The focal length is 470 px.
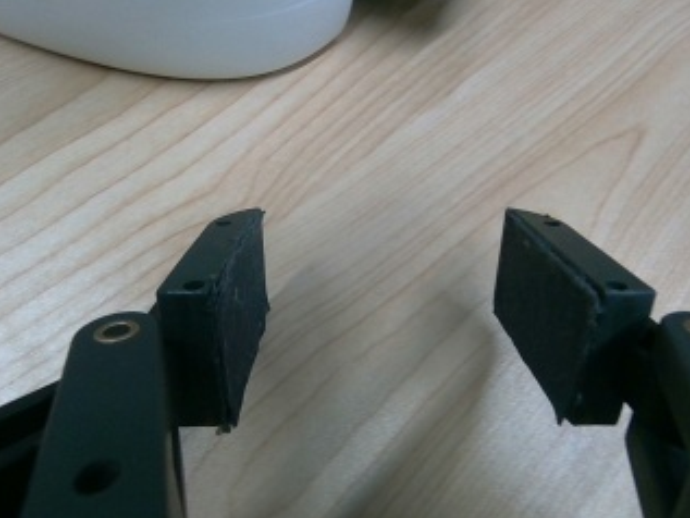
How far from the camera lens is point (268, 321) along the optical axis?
0.108m

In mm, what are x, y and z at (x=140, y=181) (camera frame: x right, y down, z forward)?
(-54, -20, 124)

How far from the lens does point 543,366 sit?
71 mm

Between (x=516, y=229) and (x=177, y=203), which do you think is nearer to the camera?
(x=516, y=229)

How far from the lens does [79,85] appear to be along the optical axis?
5.44 inches

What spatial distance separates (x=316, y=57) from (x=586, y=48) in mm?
93

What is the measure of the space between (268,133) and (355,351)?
0.067 metres

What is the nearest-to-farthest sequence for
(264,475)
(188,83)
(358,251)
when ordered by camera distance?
1. (264,475)
2. (358,251)
3. (188,83)

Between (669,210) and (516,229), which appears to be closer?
(516,229)

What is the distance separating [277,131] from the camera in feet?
0.441

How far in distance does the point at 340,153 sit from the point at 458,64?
0.055m

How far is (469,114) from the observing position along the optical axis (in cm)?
14.2

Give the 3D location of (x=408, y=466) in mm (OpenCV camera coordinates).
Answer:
(13, 42, 95)

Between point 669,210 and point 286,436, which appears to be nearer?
point 286,436

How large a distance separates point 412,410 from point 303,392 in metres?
0.024

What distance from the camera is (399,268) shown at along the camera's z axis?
116mm

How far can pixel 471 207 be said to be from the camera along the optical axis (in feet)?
0.414

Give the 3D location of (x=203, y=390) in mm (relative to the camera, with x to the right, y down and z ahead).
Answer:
(-19, 18, 63)

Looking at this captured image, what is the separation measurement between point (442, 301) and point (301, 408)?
0.041 meters

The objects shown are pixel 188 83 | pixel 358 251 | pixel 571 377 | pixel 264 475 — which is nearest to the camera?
pixel 571 377

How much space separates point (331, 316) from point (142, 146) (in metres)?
0.071

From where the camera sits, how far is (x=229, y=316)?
65mm

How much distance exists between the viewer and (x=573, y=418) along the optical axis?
0.212 ft
